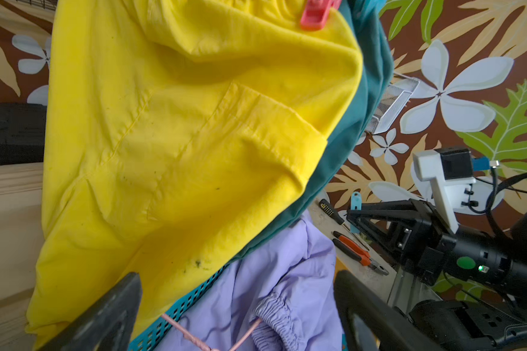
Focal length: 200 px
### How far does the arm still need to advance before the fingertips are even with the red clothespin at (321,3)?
Approximately 7.4 centimeters.

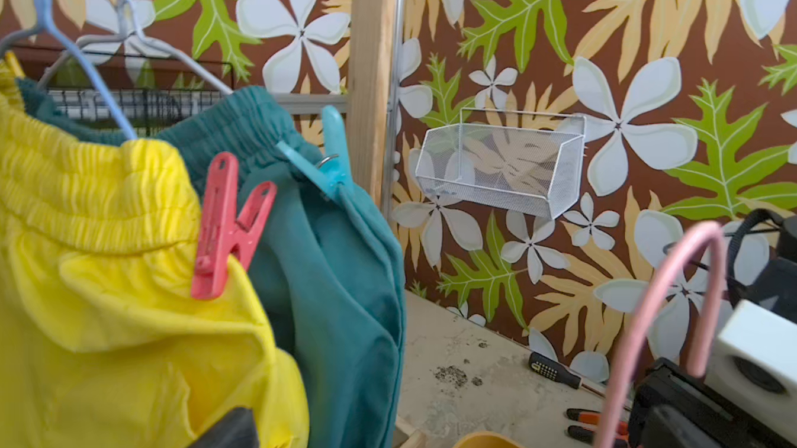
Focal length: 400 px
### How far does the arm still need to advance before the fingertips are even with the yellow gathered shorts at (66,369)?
Approximately 10.3 centimeters.

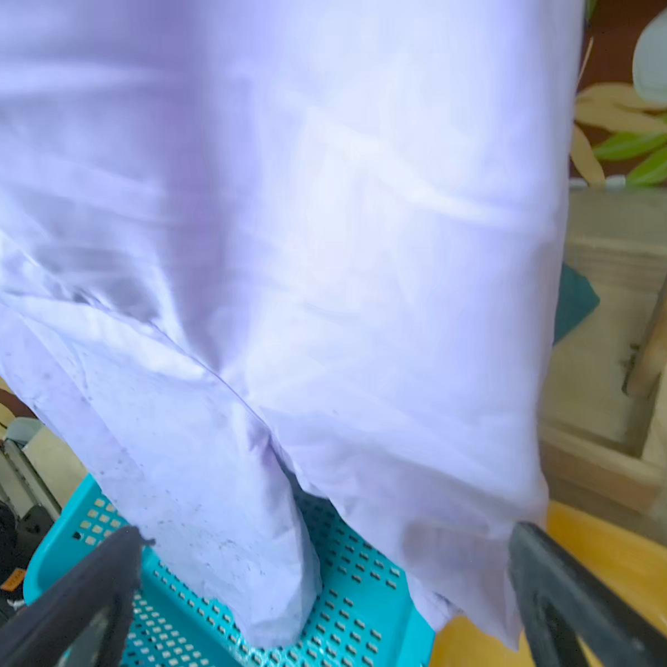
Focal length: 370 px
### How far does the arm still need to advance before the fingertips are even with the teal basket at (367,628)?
Approximately 11.4 centimeters.

